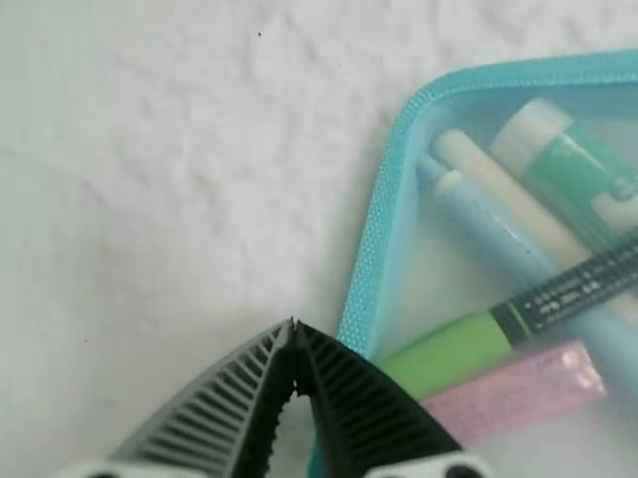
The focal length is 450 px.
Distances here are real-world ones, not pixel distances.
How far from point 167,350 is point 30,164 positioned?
0.351ft

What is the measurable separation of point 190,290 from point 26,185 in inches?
3.67

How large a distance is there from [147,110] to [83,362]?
4.11 inches

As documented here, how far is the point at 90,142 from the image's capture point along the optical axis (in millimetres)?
193

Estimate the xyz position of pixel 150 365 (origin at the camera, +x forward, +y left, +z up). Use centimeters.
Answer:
(16.5, 6.2, -4.6)

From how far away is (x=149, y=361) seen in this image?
165mm

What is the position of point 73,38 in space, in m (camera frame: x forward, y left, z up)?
(0.207, 0.114, 0.092)

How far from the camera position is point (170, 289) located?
0.17m

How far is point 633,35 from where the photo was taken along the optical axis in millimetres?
151

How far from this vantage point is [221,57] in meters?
0.19

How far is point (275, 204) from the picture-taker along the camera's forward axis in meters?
0.17

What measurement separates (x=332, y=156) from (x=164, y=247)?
73 mm

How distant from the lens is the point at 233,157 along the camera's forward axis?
17.6 centimetres

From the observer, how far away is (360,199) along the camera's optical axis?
16.1cm
